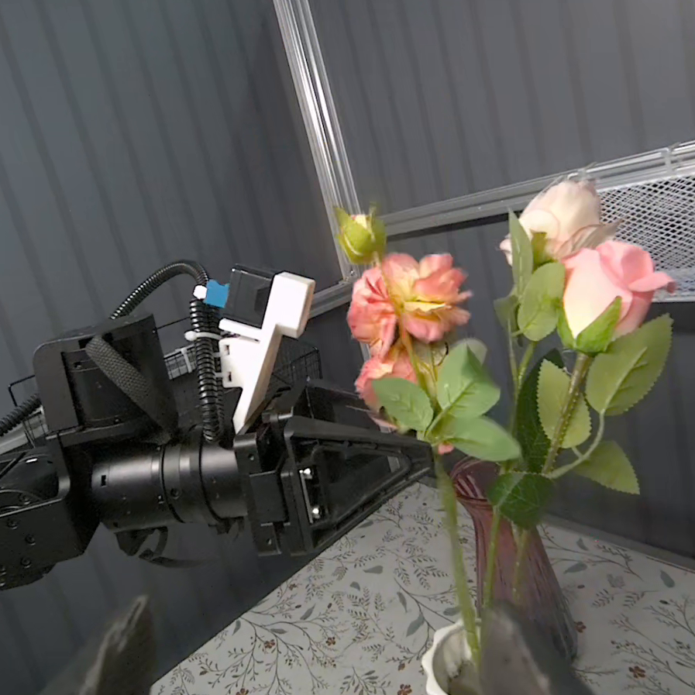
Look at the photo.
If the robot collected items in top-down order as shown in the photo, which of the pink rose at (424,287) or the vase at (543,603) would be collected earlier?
the pink rose
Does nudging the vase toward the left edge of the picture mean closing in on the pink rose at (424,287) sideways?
yes
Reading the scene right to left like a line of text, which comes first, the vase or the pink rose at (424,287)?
the vase
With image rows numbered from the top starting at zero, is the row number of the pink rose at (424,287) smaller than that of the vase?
yes
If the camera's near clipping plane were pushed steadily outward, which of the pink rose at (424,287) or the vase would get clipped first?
the pink rose
